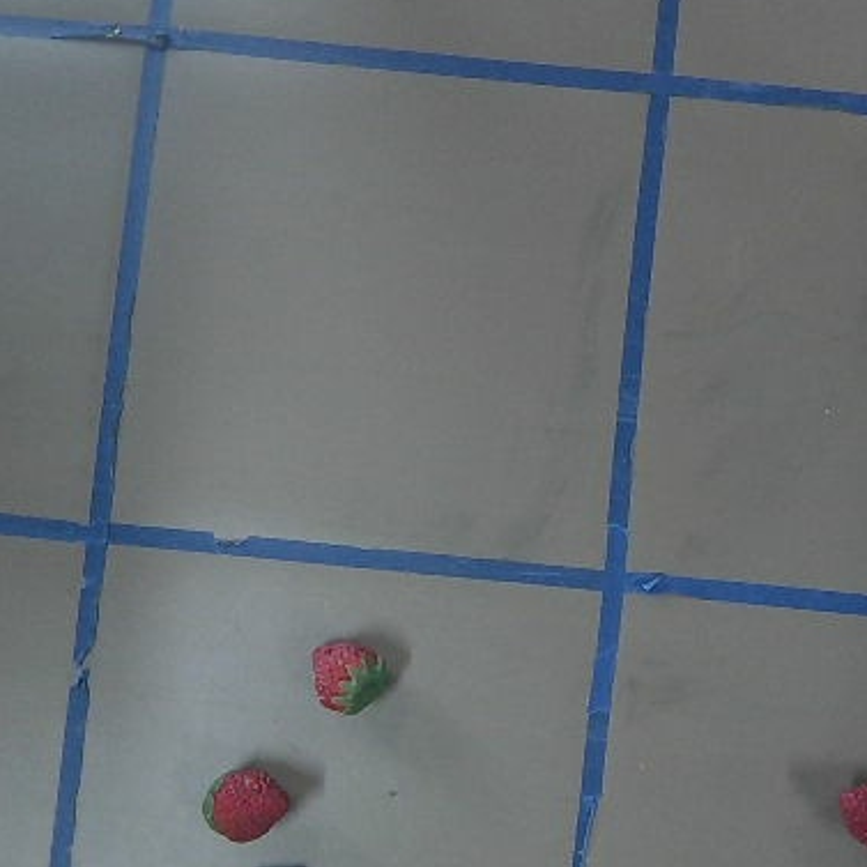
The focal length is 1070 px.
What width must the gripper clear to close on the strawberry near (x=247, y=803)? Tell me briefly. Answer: That'd be about 1.2 inches.
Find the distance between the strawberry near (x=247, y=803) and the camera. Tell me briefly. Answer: About 18.8 inches.
